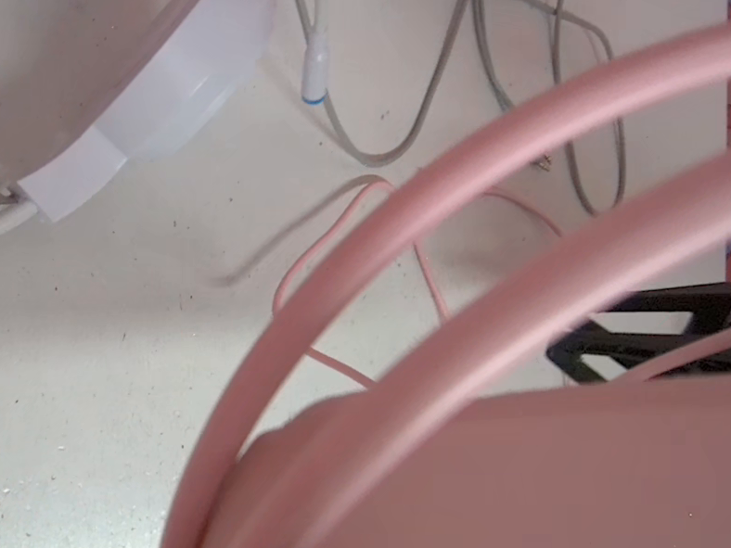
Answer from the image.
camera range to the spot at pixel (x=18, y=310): 23.8 cm
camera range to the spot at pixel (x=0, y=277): 23.3 cm
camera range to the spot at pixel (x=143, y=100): 20.1 cm
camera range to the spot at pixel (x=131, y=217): 27.9 cm
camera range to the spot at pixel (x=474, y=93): 46.9 cm
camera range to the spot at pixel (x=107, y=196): 27.0 cm
